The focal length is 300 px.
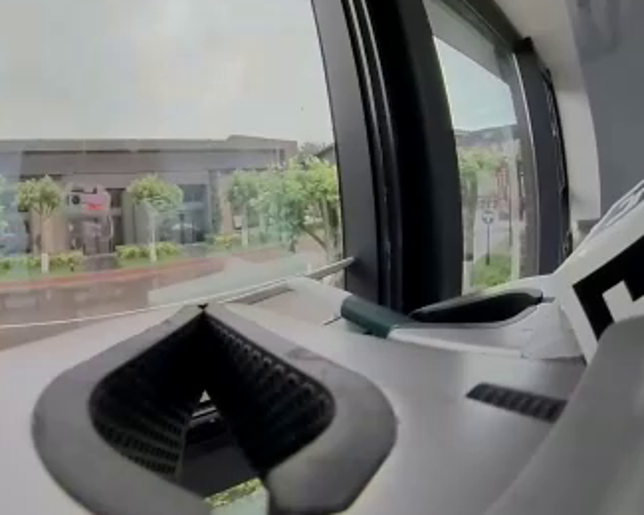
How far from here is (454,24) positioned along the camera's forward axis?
2.883ft

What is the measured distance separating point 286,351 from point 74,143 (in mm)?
289

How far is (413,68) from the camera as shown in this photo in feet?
1.101

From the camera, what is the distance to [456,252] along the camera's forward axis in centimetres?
42.1

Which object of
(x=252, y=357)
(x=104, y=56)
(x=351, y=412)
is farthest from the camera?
(x=104, y=56)

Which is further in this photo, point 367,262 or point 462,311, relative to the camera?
point 367,262

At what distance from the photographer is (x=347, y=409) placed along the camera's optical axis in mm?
66

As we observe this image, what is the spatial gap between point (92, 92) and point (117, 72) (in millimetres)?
38

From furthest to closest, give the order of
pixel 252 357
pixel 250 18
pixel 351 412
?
pixel 250 18, pixel 252 357, pixel 351 412

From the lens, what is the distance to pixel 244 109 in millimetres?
333

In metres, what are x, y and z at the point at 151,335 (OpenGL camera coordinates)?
(-0.048, -0.026, -0.082)

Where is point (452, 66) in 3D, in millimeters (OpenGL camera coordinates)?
(448, 542, -838)

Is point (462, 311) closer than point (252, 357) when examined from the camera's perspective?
No

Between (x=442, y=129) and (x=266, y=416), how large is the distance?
1.283 feet

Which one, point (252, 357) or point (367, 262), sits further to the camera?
point (367, 262)

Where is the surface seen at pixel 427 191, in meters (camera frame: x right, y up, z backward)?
(0.128, 0.073, -0.373)

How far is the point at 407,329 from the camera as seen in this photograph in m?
0.206

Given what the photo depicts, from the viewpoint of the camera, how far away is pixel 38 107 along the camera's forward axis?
17.5 centimetres

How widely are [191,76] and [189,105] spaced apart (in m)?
0.039

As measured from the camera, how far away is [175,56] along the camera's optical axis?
25.9 cm

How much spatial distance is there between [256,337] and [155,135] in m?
0.279

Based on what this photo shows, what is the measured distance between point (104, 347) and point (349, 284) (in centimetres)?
38.3

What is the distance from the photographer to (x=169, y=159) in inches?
11.07
